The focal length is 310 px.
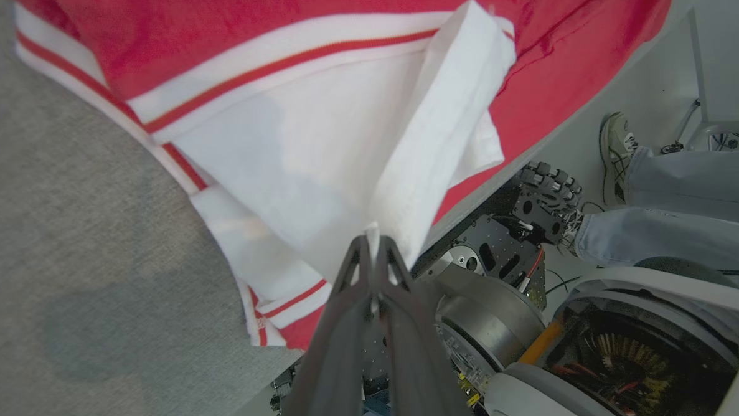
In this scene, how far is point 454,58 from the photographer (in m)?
0.108

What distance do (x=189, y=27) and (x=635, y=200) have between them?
3.714ft

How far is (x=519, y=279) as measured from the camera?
605mm

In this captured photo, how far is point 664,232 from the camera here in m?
0.641

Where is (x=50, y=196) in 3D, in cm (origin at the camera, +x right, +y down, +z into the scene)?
(-11.3, -0.4, 10.7)

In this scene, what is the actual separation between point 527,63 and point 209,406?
271 millimetres

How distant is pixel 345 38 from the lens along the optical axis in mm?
129

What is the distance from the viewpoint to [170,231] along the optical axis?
0.127m

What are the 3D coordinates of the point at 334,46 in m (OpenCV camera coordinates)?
(-0.015, -0.068, 0.127)

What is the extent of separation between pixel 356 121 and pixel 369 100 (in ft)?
0.039

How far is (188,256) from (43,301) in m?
0.052

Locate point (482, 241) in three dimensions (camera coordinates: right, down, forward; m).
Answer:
(0.206, 0.062, 0.554)

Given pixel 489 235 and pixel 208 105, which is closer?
pixel 208 105

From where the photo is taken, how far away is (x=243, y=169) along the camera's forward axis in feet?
0.403

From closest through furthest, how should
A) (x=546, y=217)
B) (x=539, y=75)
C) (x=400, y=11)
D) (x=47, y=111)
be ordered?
(x=47, y=111), (x=400, y=11), (x=539, y=75), (x=546, y=217)

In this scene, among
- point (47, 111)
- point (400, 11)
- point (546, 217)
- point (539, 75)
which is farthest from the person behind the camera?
point (546, 217)

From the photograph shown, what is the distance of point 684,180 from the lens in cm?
73.4

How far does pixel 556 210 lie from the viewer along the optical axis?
21.41 inches

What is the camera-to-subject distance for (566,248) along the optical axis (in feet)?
2.713

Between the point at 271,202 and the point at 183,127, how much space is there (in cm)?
4.1

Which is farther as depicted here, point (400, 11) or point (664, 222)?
point (664, 222)

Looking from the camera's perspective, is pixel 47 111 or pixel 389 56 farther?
pixel 389 56

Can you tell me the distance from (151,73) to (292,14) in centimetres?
5.5
